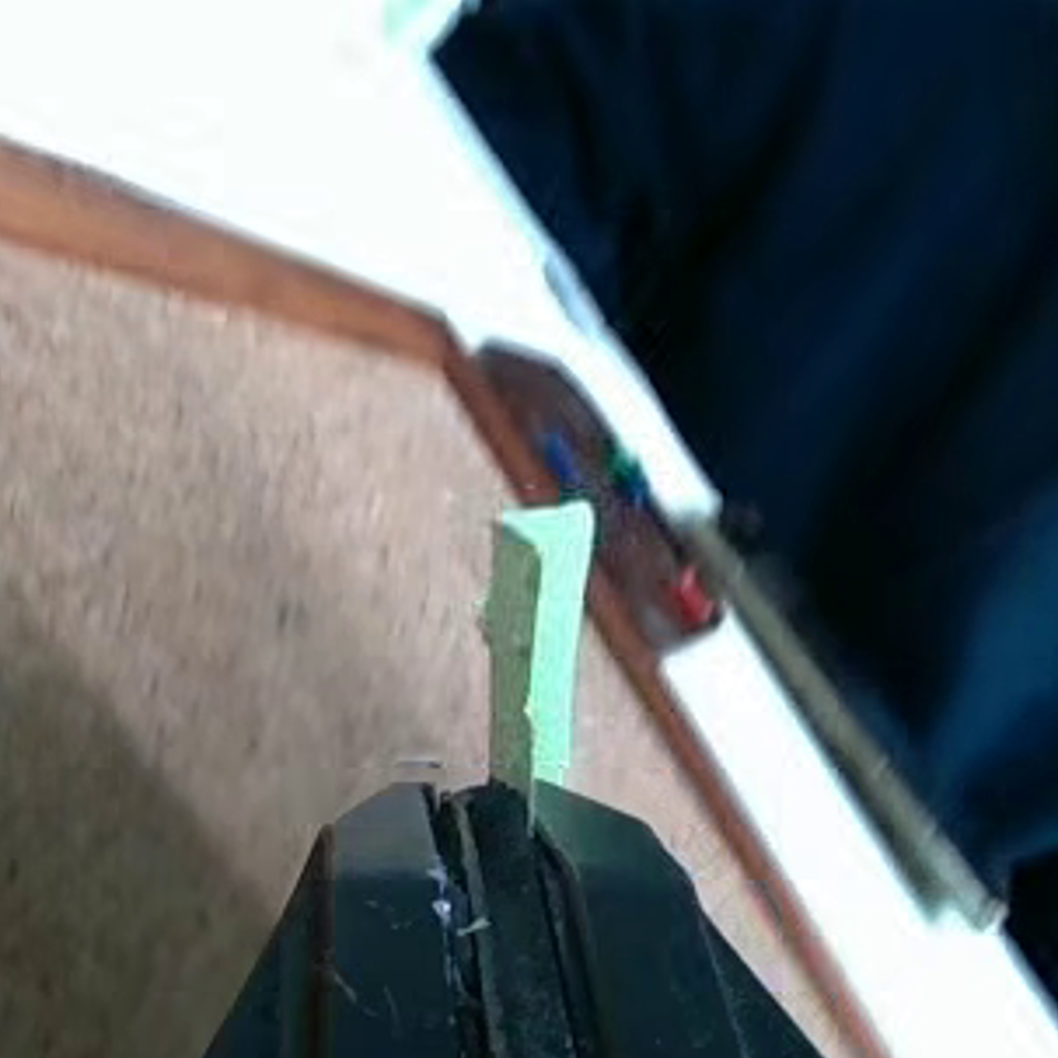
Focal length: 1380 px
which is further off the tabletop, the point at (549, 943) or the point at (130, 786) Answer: Of the point at (549, 943) and the point at (130, 786), the point at (549, 943) is higher.
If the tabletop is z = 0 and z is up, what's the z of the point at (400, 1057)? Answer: The point at (400, 1057) is 5 centimetres above the tabletop.
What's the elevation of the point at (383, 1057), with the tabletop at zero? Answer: Relative to the tabletop, the height of the point at (383, 1057) is 5 centimetres.
